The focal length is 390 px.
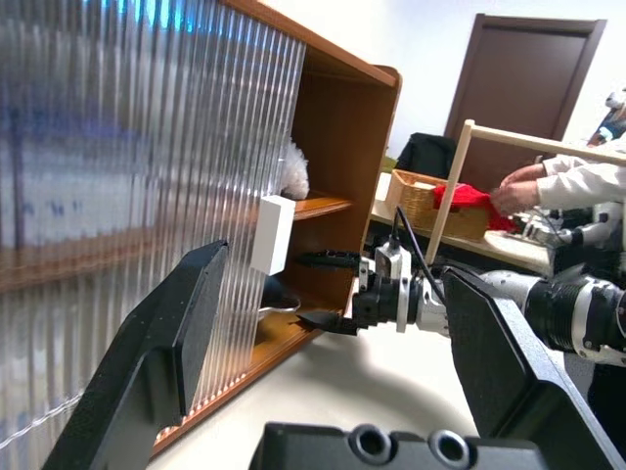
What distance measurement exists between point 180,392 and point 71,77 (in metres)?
0.151

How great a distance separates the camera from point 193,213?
0.239 metres

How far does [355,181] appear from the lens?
0.475 metres

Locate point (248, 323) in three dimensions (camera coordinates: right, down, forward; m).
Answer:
(-0.055, 0.074, 0.331)

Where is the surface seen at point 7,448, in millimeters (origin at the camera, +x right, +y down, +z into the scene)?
(-154, 107, 191)

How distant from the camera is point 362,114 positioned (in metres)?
0.448

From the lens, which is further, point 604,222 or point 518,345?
point 604,222

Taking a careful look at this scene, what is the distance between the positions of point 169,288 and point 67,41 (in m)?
0.136

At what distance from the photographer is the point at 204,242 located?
10.08 inches

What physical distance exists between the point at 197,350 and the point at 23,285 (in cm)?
14.0

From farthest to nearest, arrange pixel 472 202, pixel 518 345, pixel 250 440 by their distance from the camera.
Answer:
pixel 472 202
pixel 250 440
pixel 518 345

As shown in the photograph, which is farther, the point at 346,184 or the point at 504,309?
the point at 346,184

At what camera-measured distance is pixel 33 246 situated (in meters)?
0.170

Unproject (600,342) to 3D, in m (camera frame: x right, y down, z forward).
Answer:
(0.243, 0.089, 0.322)

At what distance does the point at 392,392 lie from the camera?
409 mm

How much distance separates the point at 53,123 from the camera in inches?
6.30

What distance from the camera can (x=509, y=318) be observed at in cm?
8.2

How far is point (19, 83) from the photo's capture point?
0.147 metres

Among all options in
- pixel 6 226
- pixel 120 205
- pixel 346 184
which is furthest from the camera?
pixel 346 184

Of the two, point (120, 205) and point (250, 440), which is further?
point (250, 440)

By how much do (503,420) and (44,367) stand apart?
214mm

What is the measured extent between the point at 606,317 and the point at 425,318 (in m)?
0.150

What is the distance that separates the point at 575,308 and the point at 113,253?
1.191 feet
